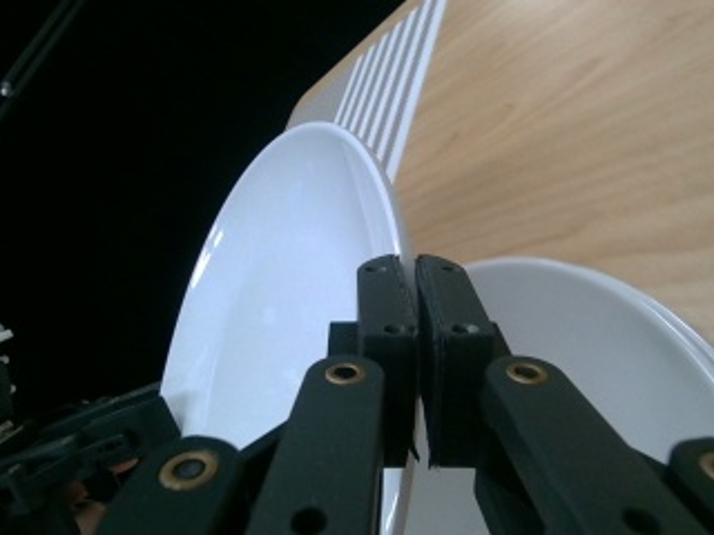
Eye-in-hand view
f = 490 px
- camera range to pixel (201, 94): 111.6 centimeters.
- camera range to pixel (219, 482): 5.3 centimeters.
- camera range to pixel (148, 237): 113.7 centimeters.
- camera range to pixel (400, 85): 41.1 centimeters.
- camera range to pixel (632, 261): 16.9 centimeters.
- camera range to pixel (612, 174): 19.3 centimeters.
